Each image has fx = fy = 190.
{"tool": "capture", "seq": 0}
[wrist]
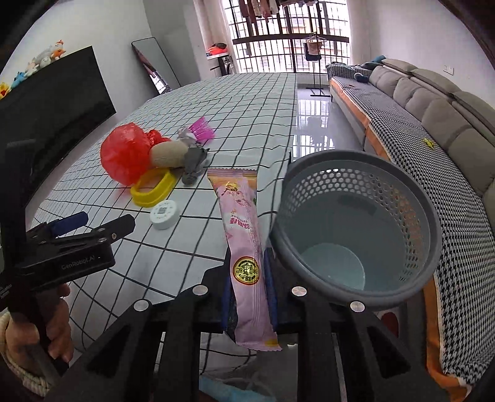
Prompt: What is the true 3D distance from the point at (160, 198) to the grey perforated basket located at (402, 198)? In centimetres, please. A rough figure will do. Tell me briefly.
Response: The distance is about 39 cm.

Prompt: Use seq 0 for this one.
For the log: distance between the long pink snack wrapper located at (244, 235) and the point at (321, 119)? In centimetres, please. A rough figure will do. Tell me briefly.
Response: Approximately 235 cm.

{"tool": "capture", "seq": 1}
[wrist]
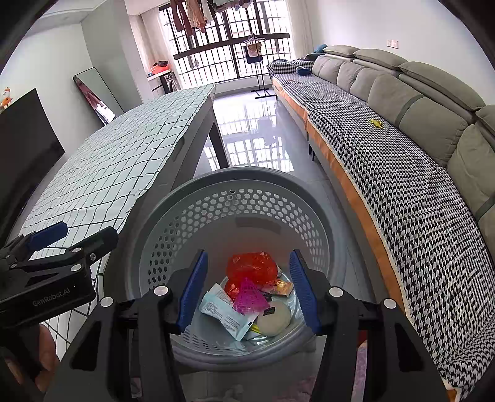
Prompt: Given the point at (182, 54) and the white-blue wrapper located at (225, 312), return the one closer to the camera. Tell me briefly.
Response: Should be the white-blue wrapper located at (225, 312).

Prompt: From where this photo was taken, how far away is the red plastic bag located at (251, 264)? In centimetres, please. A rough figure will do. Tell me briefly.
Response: Estimated at 36 cm.

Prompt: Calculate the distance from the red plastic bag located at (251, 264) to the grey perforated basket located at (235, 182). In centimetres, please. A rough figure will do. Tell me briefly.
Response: They're about 17 cm apart.

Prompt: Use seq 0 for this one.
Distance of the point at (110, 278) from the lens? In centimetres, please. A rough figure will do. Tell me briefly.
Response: 17 cm from the camera.

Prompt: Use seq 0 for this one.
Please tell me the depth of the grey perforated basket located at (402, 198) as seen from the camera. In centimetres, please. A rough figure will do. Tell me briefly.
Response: The depth is 25 cm.

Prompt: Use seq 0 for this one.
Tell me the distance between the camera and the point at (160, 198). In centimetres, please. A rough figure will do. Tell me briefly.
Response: I'd say 24 cm.

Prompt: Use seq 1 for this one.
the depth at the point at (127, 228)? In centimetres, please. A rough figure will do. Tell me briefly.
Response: Estimated at 21 cm.

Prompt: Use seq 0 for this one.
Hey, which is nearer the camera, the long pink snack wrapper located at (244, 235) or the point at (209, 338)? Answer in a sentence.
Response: That would be the long pink snack wrapper located at (244, 235).

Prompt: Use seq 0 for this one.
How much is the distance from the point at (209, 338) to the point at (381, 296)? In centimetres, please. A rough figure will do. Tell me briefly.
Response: Around 16 cm.

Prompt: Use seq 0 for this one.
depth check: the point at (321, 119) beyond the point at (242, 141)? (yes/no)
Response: yes

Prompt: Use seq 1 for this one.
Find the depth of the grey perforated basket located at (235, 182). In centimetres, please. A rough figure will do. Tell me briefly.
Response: Roughly 29 cm.

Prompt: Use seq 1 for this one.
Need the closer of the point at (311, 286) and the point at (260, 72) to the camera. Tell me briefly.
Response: The point at (311, 286), by the look of it.

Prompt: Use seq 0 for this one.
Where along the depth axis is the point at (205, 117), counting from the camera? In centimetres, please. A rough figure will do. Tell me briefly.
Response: Roughly 44 cm.

